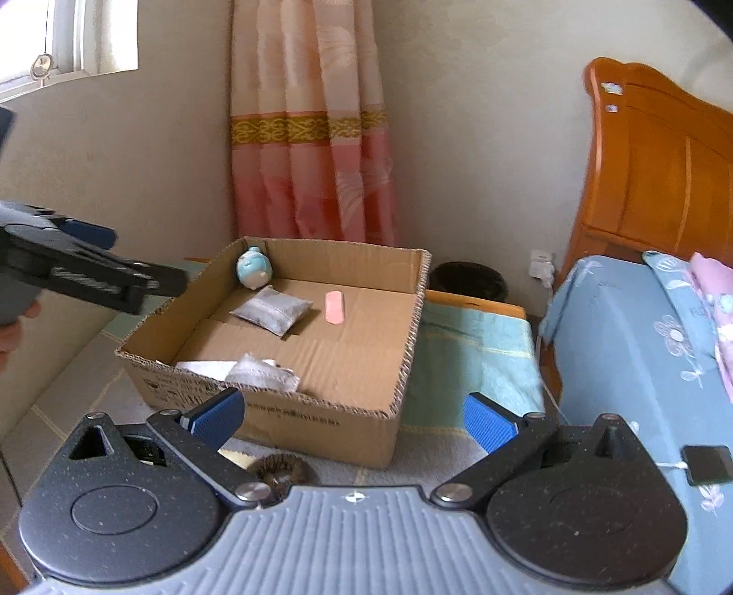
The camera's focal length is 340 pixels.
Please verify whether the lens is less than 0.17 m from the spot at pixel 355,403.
nope
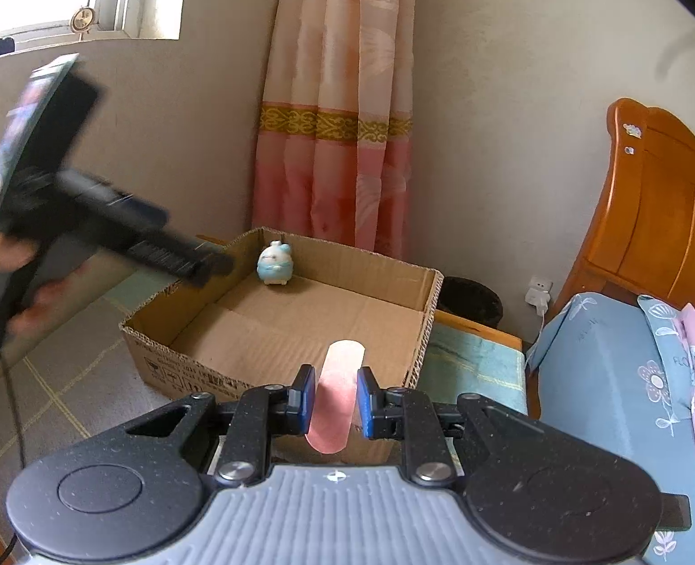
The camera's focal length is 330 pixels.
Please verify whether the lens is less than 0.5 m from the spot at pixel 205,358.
yep
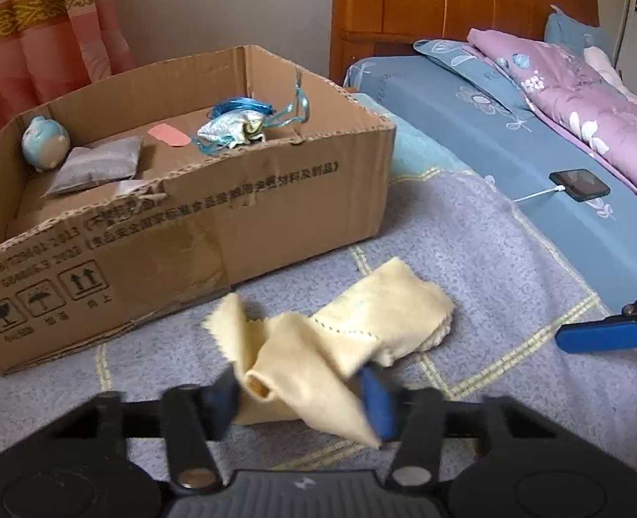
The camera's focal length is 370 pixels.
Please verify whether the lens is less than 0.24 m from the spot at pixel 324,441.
yep
